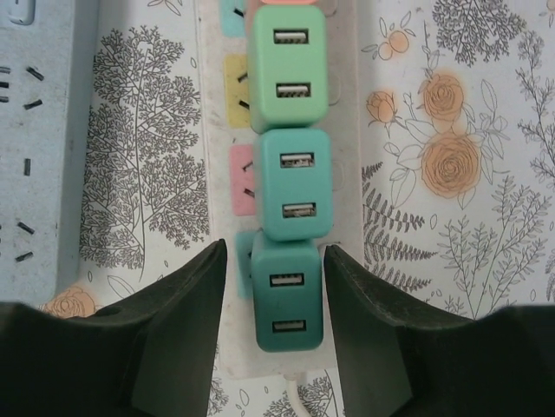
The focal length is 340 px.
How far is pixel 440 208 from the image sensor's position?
0.212 m

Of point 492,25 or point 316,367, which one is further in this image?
point 492,25

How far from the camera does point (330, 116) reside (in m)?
0.168

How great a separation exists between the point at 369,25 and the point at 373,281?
0.531ft

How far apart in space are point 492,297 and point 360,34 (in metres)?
0.187

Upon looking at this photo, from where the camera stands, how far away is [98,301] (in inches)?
7.51

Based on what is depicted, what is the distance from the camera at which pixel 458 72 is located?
0.675ft

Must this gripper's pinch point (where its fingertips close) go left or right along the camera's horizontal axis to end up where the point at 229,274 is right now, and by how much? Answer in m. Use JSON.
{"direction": "left", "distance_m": 0.023}

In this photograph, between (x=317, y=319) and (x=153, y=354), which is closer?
(x=153, y=354)

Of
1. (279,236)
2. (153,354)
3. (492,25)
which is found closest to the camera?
(153,354)

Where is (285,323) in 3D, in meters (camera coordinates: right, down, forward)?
(0.002, 0.043, 0.127)

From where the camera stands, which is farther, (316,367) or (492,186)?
(492,186)

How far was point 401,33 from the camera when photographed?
199 millimetres

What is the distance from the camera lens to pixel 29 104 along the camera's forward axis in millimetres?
152

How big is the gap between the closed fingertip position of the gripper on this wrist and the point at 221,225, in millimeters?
33

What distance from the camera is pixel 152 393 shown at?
6.8 cm

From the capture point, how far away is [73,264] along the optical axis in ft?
0.584

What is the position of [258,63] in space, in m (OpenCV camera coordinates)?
(-0.007, -0.049, 0.117)

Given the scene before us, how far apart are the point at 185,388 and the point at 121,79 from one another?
16.2 cm

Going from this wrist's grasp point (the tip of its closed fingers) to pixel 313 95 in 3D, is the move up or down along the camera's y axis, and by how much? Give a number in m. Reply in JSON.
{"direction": "up", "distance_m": 0.059}

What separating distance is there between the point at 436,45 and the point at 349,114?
0.278 feet

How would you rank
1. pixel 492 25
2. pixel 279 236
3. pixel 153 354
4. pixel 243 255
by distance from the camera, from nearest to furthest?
1. pixel 153 354
2. pixel 279 236
3. pixel 243 255
4. pixel 492 25

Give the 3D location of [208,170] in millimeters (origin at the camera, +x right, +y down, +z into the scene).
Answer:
(-34, -17, 163)

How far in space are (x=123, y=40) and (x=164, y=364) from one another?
0.174 meters

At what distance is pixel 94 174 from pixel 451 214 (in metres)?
0.212

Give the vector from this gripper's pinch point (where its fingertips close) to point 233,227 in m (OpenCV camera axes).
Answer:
(-0.020, -0.009, 0.017)

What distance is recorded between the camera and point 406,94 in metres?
0.203
